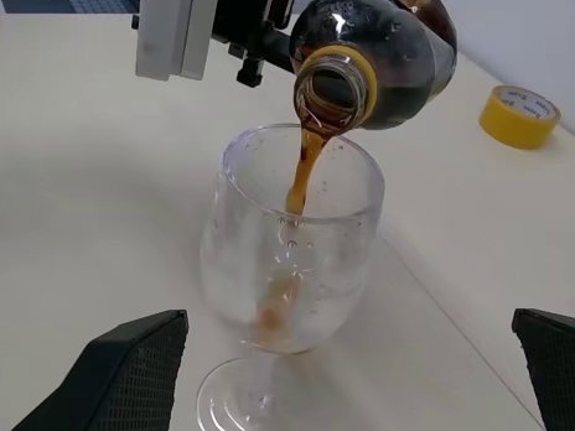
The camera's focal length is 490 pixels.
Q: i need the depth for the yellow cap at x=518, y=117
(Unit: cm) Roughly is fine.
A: 57
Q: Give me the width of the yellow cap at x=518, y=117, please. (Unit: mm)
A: 81
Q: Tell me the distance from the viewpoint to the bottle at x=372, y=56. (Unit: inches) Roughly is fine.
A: 7
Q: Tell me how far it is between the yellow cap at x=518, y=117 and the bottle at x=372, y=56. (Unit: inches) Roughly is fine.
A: 19
